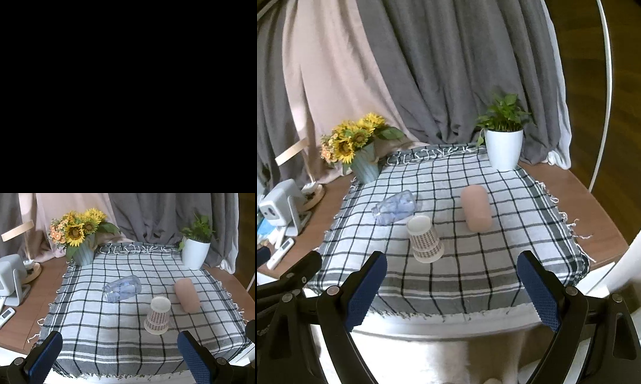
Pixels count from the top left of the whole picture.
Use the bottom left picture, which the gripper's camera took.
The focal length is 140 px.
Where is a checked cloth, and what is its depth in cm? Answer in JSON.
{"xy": [112, 320], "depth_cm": 40.9}
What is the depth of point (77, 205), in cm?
58.0
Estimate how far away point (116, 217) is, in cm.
67.5
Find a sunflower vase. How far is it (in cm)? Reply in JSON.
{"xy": [82, 253], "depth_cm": 60.7}
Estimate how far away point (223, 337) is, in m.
0.323
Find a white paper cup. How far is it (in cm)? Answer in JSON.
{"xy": [157, 315], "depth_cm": 32.6}
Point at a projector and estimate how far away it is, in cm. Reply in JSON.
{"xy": [4, 278], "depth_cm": 36.8}
